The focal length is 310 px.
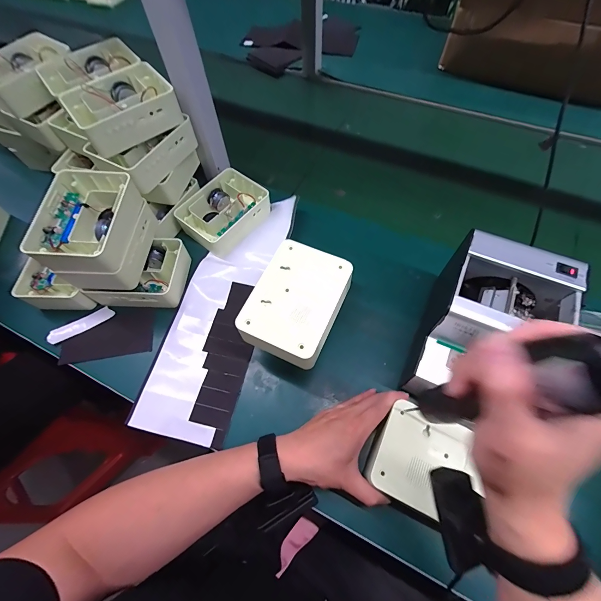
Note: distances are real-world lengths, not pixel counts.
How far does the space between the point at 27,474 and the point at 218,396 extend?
65.0cm

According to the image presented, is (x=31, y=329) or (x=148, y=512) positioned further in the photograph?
(x=31, y=329)

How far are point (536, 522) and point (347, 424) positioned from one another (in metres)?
0.194

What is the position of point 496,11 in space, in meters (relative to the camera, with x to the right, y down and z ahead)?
(0.410, -0.606, 0.648)

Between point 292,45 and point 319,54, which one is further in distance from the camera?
point 292,45

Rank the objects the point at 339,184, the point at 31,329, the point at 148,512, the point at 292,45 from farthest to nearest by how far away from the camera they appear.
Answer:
1. the point at 292,45
2. the point at 339,184
3. the point at 31,329
4. the point at 148,512

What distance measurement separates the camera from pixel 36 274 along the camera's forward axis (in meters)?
0.491

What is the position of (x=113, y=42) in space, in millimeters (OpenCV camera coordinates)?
(-302, -416, 498)

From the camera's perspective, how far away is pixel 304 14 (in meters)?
0.684

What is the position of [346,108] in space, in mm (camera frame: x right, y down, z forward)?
(112, -465, 750)

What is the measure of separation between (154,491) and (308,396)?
213mm

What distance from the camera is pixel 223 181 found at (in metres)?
0.558

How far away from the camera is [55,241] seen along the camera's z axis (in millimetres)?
408

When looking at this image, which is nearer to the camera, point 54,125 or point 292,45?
point 54,125

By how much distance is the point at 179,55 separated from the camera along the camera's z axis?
42.7cm

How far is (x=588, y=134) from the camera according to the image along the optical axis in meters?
0.649

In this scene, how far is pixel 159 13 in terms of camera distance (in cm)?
38.2

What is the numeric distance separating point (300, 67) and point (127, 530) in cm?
97.3

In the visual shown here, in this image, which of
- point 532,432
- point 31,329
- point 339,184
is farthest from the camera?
point 339,184

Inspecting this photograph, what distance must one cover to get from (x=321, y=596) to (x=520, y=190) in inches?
30.59

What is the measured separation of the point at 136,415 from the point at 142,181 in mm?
336

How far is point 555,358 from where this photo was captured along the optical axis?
0.492 feet

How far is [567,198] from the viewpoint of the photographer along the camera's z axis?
59.9 centimetres
